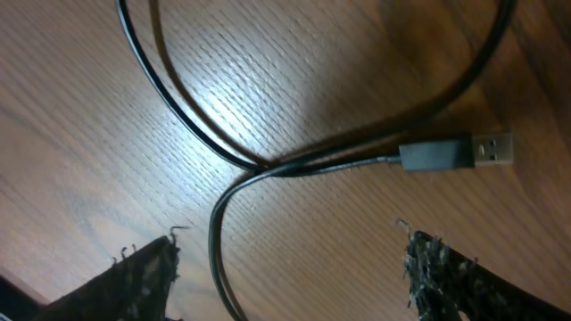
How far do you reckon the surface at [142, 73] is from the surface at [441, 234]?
178 mm
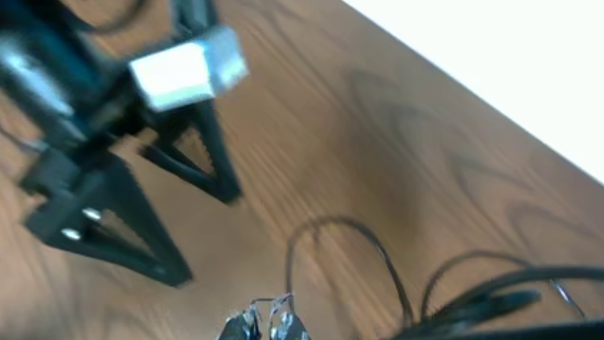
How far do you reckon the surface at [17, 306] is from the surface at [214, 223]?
275 mm
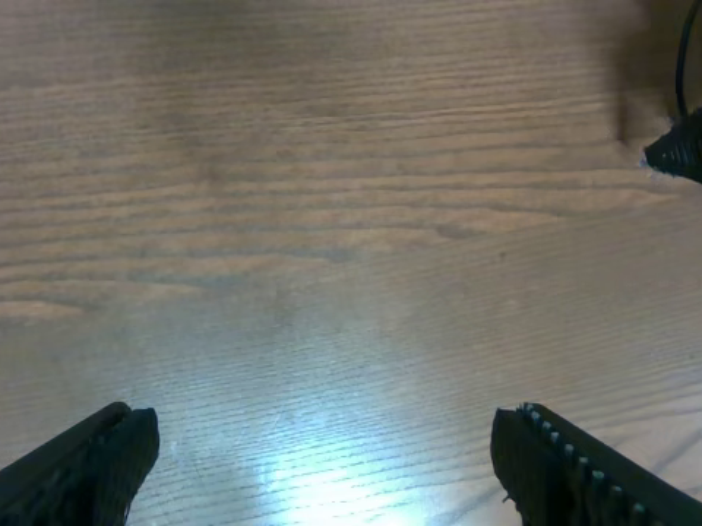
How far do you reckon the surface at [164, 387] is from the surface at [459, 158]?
257 mm
